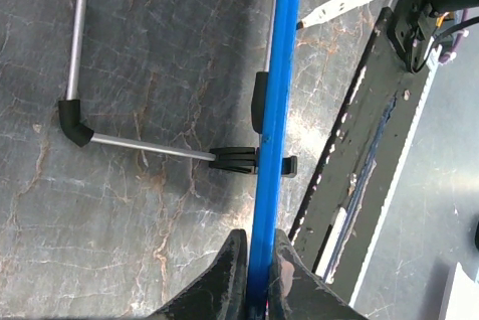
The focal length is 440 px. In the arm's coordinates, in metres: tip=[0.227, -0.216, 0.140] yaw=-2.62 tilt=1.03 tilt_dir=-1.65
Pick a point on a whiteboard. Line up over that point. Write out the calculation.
Whiteboard: at (273, 93)
Where the gripper would land: (96, 202)
Offset right in the picture ≈ -0.022 m, after correcting for the viewing angle (in raw pixels, the point is right of the landing spot)
Offset up in the picture ≈ 0.045 m
Picture right, in the arm's axes = (cos(yaw), sin(yaw)) = (cos(-2.62), sin(-2.62)) = (-0.867, -0.498)
Picture up, in the arm's axes = (-sin(yaw), cos(yaw)) = (0.498, -0.867)
Move = offset right · picture right + offset up · picture up = -0.022 · (-0.867, -0.498) + 0.045 · (0.498, -0.867) = (0.041, -0.028) m
Goal = tip + move = (0.227, -0.216) + (0.041, -0.028) = (0.268, -0.244) m
Distance to move = √(0.041² + (-0.028)²) = 0.050 m
Lined up already (within 0.02 m)? 0.050 ≥ 0.02, so no
